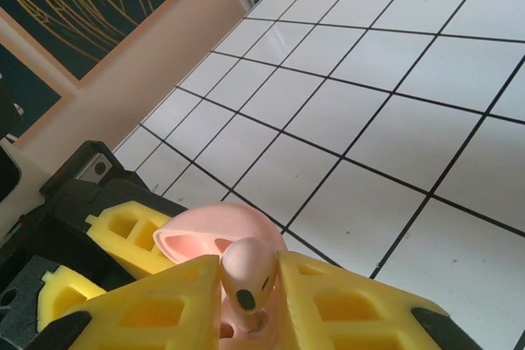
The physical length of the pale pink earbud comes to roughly 2.3 cm.
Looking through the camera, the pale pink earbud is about 8.2 cm away.
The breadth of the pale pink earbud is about 1.2 cm.
